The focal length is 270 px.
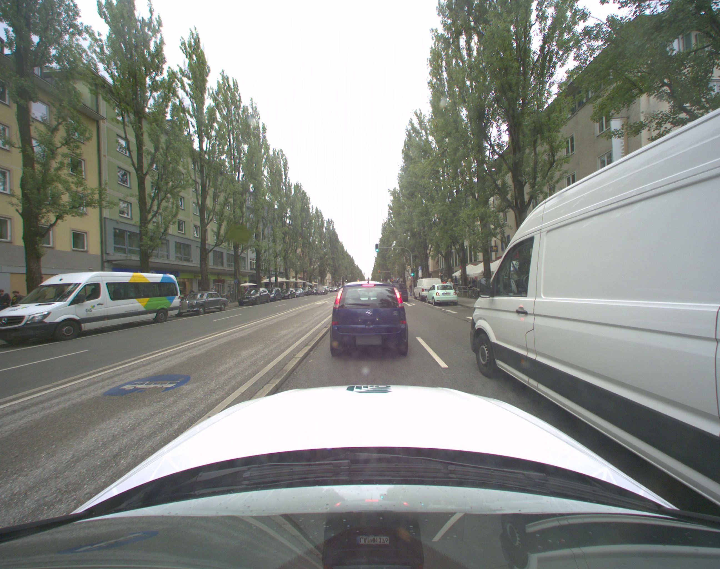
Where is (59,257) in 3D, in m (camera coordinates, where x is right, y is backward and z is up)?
(-22.08, -19.44, 1.83)

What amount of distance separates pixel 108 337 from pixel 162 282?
195 inches

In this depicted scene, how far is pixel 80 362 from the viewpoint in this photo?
605cm

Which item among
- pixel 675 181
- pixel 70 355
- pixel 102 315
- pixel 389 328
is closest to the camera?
pixel 675 181

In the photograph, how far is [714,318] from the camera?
1444 millimetres

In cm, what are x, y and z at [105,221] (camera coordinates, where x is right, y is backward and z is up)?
(-2195, -2282, 514)

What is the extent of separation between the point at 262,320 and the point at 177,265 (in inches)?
919

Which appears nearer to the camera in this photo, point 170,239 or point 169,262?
point 169,262

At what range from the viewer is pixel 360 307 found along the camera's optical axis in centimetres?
549

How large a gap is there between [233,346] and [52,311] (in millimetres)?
8188

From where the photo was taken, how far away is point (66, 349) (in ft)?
25.9

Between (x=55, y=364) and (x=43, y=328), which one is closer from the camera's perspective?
(x=55, y=364)

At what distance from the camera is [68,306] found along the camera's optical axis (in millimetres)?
9753

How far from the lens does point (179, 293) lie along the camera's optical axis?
15509 millimetres

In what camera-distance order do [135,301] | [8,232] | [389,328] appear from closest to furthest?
[389,328] → [135,301] → [8,232]

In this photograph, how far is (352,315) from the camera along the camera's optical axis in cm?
544

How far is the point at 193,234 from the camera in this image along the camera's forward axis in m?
34.3

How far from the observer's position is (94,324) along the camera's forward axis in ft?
34.9

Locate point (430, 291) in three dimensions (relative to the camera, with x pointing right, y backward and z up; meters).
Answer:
(4.80, -19.85, -0.61)

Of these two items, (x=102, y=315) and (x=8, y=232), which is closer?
(x=102, y=315)

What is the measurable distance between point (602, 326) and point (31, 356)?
11770 mm

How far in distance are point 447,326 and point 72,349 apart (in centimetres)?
1141

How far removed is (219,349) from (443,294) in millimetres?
14857
